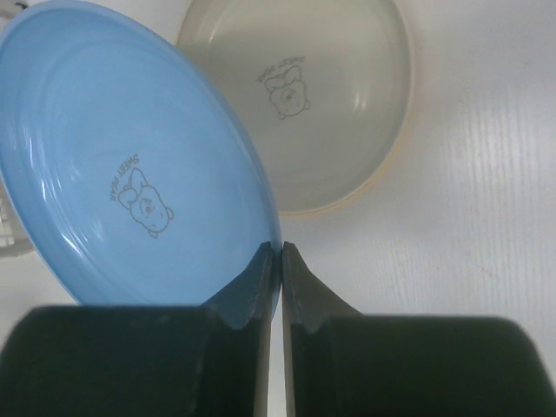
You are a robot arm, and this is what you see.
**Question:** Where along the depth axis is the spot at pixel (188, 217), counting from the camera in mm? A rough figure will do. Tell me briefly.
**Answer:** Roughly 182 mm from the viewpoint.

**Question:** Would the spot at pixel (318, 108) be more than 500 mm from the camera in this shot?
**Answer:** no

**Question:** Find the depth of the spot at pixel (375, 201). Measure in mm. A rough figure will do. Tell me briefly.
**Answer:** That's 284 mm.

